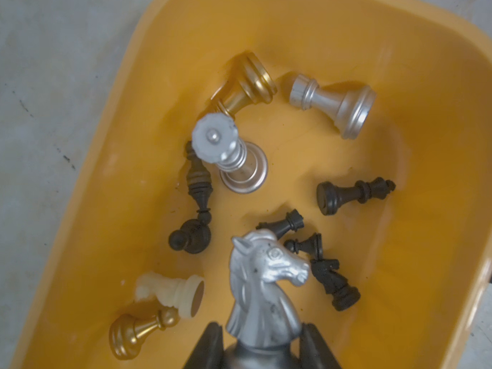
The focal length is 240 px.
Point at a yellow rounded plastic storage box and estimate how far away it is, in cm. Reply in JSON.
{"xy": [445, 135], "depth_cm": 11.7}
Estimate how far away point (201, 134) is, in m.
0.097
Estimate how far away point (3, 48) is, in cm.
18.2
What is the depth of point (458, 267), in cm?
9.4
